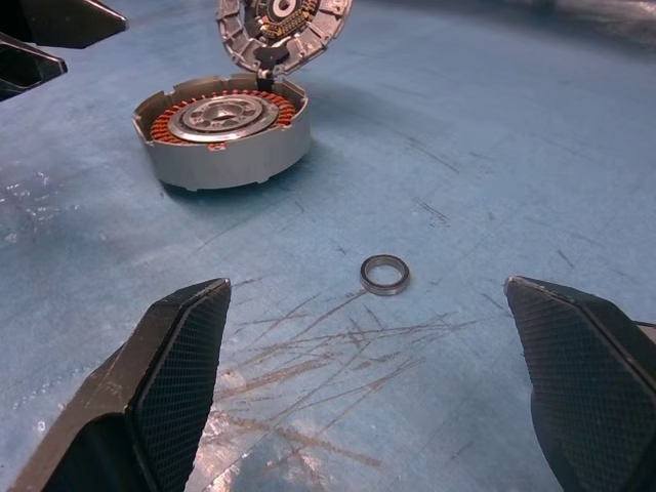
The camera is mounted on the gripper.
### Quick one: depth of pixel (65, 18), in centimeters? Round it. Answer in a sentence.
In camera coordinates, pixel (65, 18) has a depth of 21 cm.

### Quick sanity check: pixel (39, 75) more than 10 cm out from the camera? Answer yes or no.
Yes.

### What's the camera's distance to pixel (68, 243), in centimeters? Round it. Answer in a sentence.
Seen from the camera, pixel (68, 243) lies at a depth of 19 cm.

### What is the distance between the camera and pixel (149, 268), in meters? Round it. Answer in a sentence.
The depth of pixel (149, 268) is 0.18 m.

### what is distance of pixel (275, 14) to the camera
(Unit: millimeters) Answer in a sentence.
Pixel (275, 14) has a depth from the camera of 259 mm.

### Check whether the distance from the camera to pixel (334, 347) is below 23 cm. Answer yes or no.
Yes.

